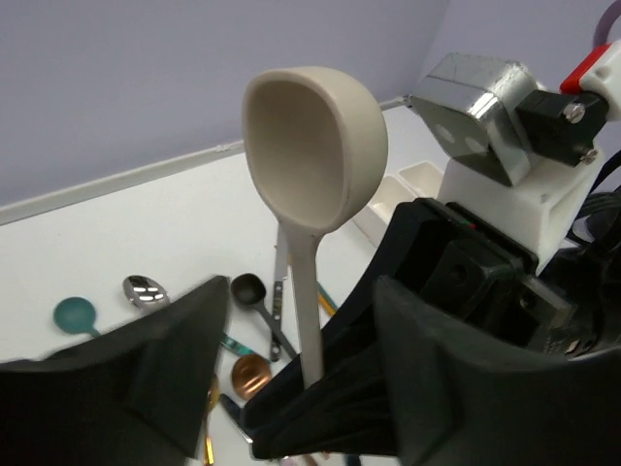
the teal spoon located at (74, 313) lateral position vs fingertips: 27.4cm left
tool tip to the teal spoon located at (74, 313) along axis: 12.9cm
